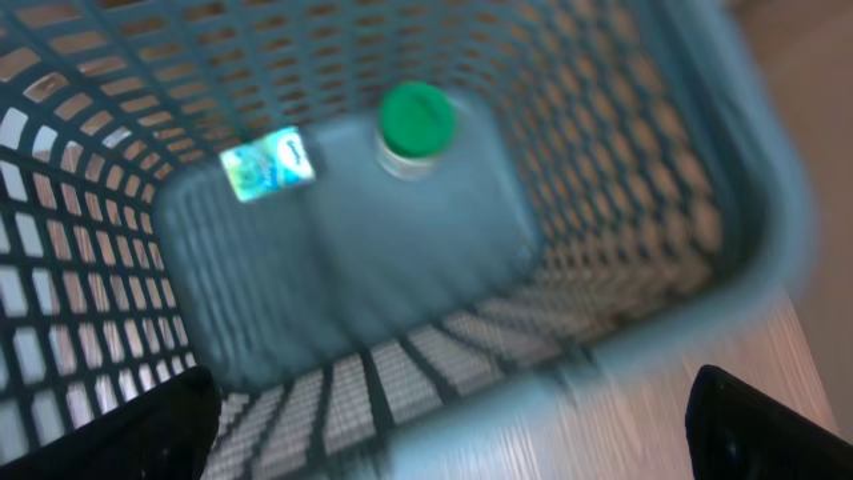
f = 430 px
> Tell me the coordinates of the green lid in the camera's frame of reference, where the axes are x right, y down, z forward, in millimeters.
(-11, -114, 381)
